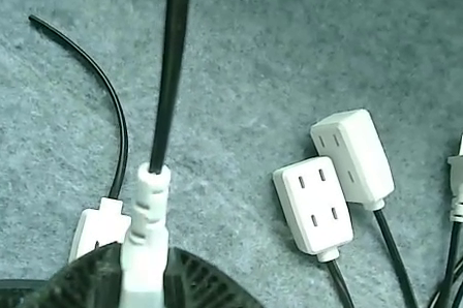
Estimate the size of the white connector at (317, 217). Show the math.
Actual size ~ 5.8 cm
Edge pixels: (300, 163), (332, 260)
Size in pixels = sqrt((332 - 300)**2 + (260 - 163)**2) = 102 px
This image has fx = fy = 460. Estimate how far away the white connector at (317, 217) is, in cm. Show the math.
Depth = focal length * actual size / size in pixels = 460 * 5.8 / 102 = 26.2 cm
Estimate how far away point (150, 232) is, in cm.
10.7
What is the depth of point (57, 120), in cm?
26.3
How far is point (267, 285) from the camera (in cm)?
26.3
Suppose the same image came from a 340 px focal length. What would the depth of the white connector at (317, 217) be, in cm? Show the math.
Depth = focal length * actual size / size in pixels = 340 * 5.8 / 102 = 19.3 cm
